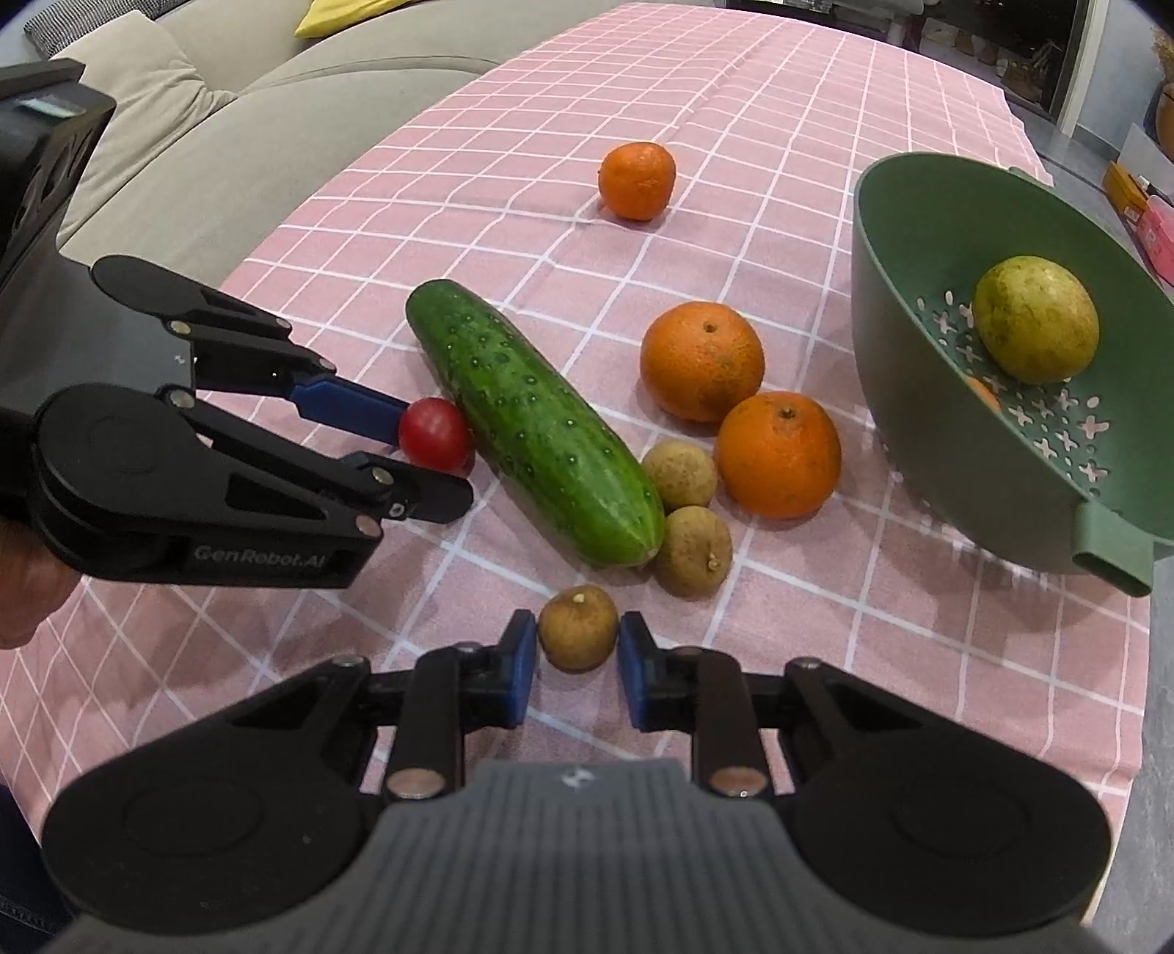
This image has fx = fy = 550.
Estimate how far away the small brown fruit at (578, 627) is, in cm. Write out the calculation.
True span ≈ 2.5 cm
Edge pixels: (562, 591), (596, 668)
Span in pixels = √((596 − 562)² + (668 − 591)²) = 84 px
Depth = focal length × true span / span in pixels = 550 × 2.5 / 84 = 16.4 cm
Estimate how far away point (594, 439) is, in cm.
16.7
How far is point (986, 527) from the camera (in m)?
0.141
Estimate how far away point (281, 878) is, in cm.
3.7
